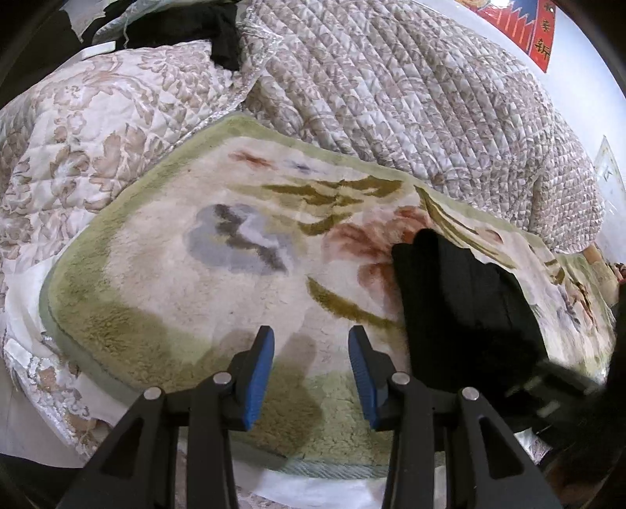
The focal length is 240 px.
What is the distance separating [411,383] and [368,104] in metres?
0.52

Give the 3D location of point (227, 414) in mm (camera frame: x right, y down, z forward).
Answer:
(-26, 47, 64)

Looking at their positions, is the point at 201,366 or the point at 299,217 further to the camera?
the point at 299,217

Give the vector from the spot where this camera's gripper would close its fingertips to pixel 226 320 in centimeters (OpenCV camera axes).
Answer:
(-5.2, -0.2, 1.2)

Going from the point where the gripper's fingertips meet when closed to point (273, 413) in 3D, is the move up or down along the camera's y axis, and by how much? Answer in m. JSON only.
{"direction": "down", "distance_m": 0.045}

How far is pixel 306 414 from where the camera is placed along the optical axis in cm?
11.8

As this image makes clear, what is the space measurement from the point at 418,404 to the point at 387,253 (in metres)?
0.21

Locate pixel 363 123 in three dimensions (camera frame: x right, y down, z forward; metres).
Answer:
(0.110, -0.299, 0.424)

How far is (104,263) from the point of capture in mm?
132

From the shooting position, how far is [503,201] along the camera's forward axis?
0.50m

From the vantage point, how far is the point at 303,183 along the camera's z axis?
30.1 centimetres

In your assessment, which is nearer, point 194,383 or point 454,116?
point 194,383

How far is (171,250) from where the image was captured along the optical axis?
0.16 metres

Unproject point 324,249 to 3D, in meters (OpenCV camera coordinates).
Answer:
(0.015, -0.018, 0.232)

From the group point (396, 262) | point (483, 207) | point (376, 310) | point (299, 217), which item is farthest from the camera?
point (483, 207)

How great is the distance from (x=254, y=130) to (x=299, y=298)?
1.194 feet

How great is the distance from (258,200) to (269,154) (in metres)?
0.14

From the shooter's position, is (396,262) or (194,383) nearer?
(194,383)

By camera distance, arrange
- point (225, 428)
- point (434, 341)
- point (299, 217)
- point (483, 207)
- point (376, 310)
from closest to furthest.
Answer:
1. point (225, 428)
2. point (434, 341)
3. point (376, 310)
4. point (299, 217)
5. point (483, 207)

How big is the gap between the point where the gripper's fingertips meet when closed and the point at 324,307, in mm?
49

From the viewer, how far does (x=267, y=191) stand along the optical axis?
10.17 inches

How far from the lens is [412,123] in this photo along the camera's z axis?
42.7 centimetres

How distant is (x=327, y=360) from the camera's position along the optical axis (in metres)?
0.15

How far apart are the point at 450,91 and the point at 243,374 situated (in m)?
0.62

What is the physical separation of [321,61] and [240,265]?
1.519 feet

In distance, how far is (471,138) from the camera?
0.41 meters

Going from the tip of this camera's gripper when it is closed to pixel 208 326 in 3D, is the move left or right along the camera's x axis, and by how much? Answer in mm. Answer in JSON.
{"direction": "left", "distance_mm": 62}
